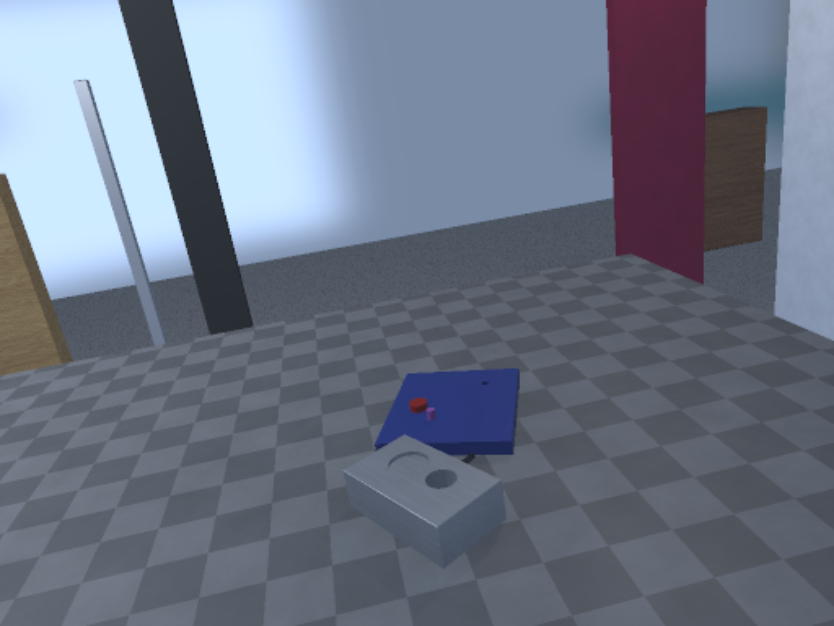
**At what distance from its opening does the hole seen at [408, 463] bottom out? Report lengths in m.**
0.004 m

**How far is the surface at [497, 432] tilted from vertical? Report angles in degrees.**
89°

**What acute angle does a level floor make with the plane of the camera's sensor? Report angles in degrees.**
71°

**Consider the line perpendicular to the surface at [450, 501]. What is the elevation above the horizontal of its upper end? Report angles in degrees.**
90°

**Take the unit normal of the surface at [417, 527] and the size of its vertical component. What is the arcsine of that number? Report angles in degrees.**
1°

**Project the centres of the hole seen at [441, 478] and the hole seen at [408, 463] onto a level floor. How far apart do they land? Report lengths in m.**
0.040 m

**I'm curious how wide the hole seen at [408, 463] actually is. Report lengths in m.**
0.036 m

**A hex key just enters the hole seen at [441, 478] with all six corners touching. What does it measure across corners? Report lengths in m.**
0.027 m

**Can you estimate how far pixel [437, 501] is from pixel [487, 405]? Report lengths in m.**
0.196 m

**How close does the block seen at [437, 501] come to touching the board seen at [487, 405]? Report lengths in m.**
0.021 m

